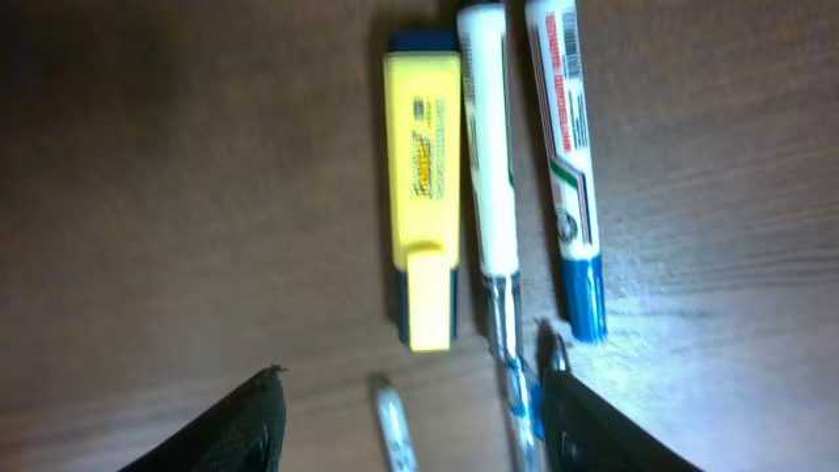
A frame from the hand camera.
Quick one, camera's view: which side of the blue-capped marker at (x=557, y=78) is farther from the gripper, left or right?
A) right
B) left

A

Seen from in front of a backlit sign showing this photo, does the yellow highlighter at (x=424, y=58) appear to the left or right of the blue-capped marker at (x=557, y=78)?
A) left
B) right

A

